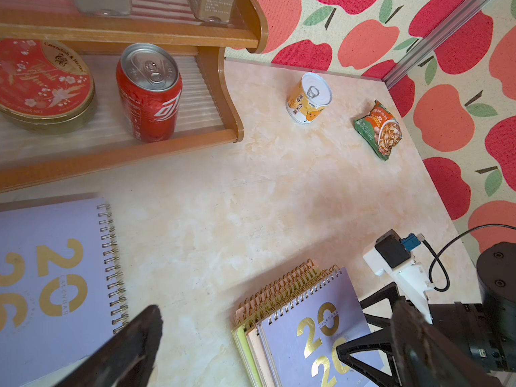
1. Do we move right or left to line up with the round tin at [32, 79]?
Left, no doubt.
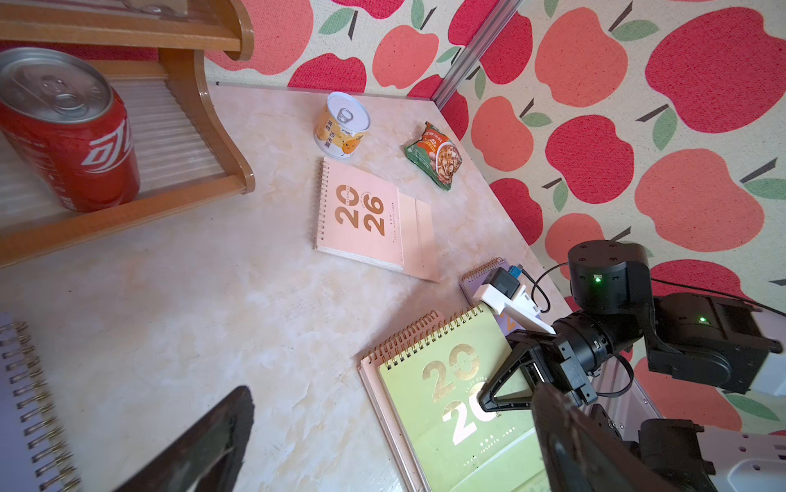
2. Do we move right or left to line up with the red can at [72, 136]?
Left, no doubt.
